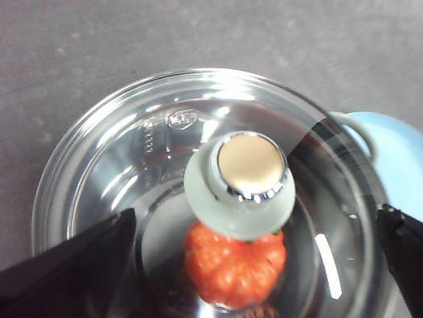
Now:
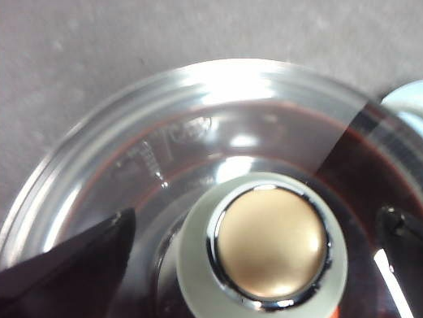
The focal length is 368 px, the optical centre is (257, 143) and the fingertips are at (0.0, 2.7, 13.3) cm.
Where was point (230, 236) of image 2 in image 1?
[225, 158]
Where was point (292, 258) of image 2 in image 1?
[262, 173]
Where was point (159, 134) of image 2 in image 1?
[160, 118]
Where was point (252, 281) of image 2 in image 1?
[237, 183]
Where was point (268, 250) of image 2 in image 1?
[248, 167]
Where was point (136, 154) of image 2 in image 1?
[142, 130]
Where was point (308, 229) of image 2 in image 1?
[273, 160]
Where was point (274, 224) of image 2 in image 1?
[252, 155]
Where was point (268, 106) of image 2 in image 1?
[244, 106]
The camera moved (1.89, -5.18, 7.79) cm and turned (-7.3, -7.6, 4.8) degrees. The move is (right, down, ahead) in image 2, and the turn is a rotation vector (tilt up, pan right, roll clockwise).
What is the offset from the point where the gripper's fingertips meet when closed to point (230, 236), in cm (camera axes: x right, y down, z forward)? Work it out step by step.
Same point in image 1: (225, 158)
Lens distortion: small
With the camera's turn undone = (225, 158) rotated by (7.3, 7.6, -4.8) degrees = (273, 112)
Parallax in y = 112 - 236 = -124 px
Pixels from centre = 112 - 143 = -31 px
Depth = (focal length * move down - pixels from centre * move ahead) / parallax = (368 * (-5.18) - (-31) * 7.79) / (-124) = (-1906.24 - (-241.49)) / (-124) = -1664.75 / (-124) = 13.4 cm
Right of the camera = (x - centre x) * depth / focal length = (230 - 257) * 13.4 / 368 = -1.0 cm
Down from the camera = (y - centre y) * depth / focal length = (236 - 143) * 13.4 / 368 = 3.4 cm
Offset = (right, down, depth) - fingertips = (-1.0, 3.4, 13.4) - (0.0, 2.7, 13.3) = (-1.0, 0.7, 0.1) cm
Between the fingers? yes
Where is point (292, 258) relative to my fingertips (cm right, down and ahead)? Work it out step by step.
Same point in image 1: (262, 173)
Lens distortion: small
With the camera's turn undone = (262, 173) rotated by (7.3, 7.6, -4.8) degrees = (312, 124)
Parallax in y = 124 - 258 = -134 px
Pixels from centre = 124 - 143 = -19 px
Depth = (focal length * move down - pixels from centre * move ahead) / parallax = (368 * (-5.18) - (-19) * 7.79) / (-134) = (-1906.24 - (-148.01)) / (-134) = -1758.23 / (-134) = 13.1 cm
Right of the camera = (x - centre x) * depth / focal length = (292 - 257) * 13.1 / 368 = 1.2 cm
Down from the camera = (y - centre y) * depth / focal length = (258 - 143) * 13.1 / 368 = 4.1 cm
Offset = (right, down, depth) - fingertips = (1.2, 4.1, 13.1) - (0.0, 2.7, 13.3) = (1.2, 1.4, -0.2) cm
Between the fingers? maybe
